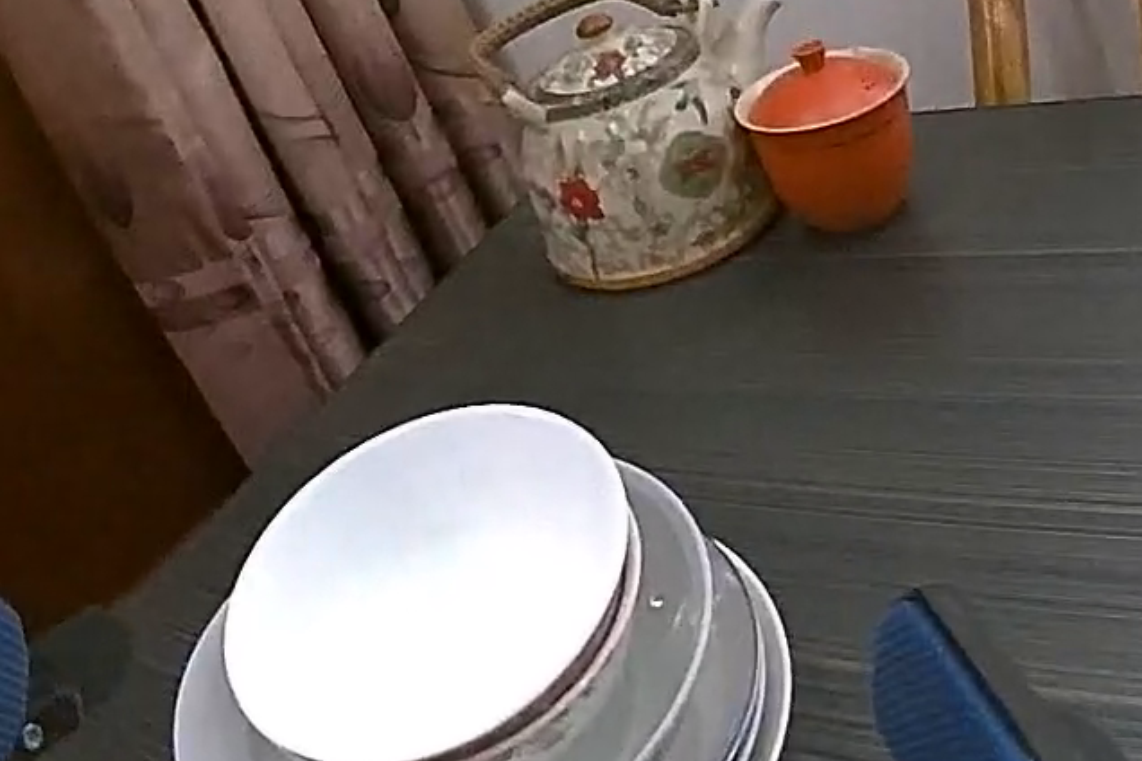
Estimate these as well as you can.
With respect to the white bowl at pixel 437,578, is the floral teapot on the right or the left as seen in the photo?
right

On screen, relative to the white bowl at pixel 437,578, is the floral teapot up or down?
up

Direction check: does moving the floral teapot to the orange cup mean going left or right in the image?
right

